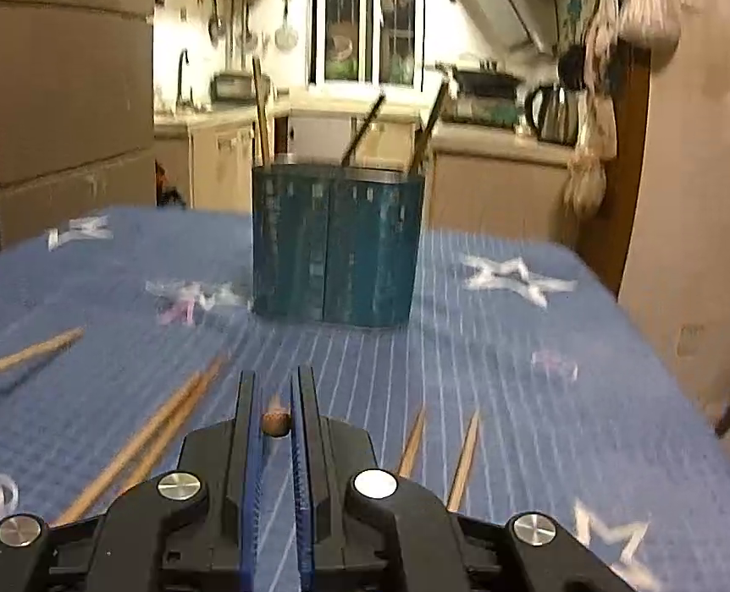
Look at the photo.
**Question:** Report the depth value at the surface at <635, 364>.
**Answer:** Approx. 429 millimeters

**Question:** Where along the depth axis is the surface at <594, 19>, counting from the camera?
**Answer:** Approx. 1225 millimeters

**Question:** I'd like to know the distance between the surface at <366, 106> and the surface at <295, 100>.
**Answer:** Approx. 457 millimeters

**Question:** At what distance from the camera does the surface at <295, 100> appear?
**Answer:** Approx. 3061 millimeters

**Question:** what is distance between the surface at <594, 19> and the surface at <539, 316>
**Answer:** Approx. 1165 millimeters

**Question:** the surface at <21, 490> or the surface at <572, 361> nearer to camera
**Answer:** The surface at <21, 490>

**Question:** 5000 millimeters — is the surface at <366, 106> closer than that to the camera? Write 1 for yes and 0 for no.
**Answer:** 1

